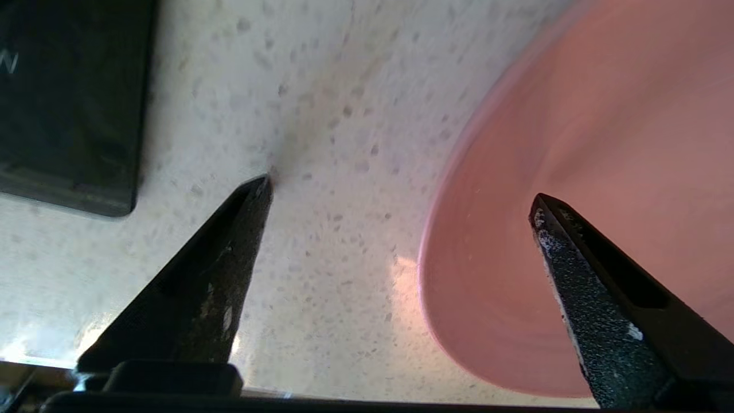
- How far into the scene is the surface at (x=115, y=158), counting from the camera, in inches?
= 4.5
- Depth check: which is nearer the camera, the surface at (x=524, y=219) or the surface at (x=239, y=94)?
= surface at (x=239, y=94)
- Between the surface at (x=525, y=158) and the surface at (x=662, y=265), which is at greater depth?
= surface at (x=662, y=265)
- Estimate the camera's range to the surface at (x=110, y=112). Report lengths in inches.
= 4.3
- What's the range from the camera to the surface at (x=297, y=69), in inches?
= 4.5
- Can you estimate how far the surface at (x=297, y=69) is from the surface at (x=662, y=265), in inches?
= 6.7
